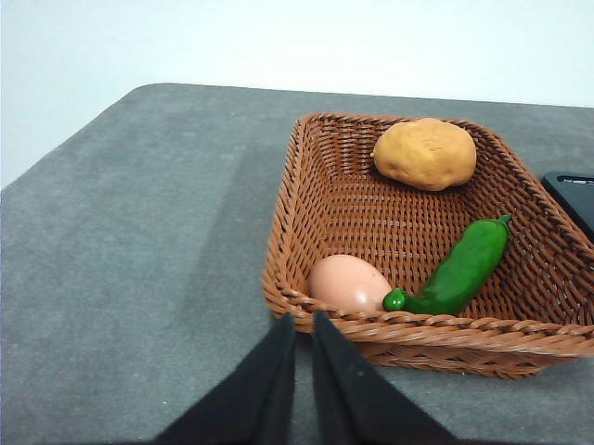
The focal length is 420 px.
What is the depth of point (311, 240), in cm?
30.3
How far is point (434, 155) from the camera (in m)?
0.371
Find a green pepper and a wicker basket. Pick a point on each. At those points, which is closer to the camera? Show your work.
Green pepper: at (462, 273), depth ≈ 27.1 cm
Wicker basket: at (529, 322), depth ≈ 20.0 cm
Comparison: 20.0 < 27.1
Answer: wicker basket
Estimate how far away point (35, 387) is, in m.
0.231
